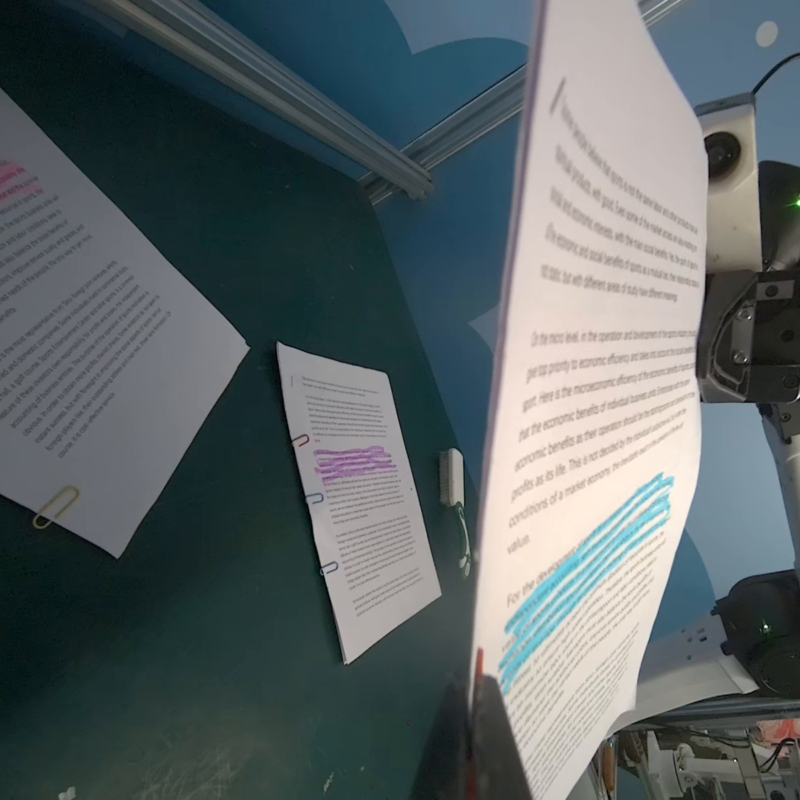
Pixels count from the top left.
If the image is split into two equal columns numbered 0 and 1 from the left, which holds the yellow paperclip, column 0 or column 1?
column 0
Which side, left or right, should the arm veer to avoid clipping the yellow paperclip?
right
